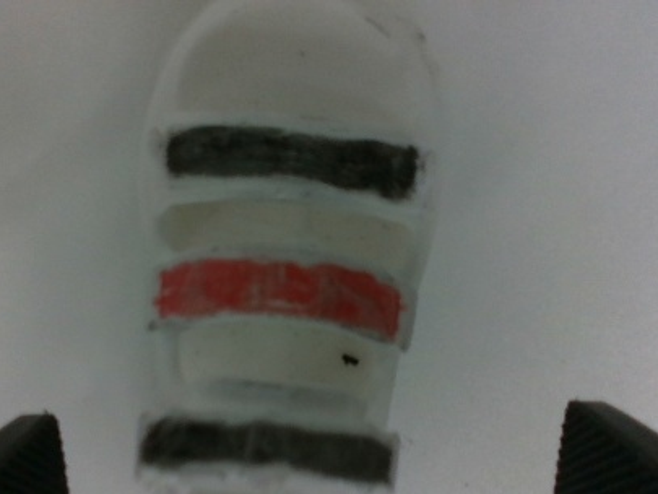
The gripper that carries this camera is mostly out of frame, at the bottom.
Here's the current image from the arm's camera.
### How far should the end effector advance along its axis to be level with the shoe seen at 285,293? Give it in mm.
7

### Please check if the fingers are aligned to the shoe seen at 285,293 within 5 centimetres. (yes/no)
yes

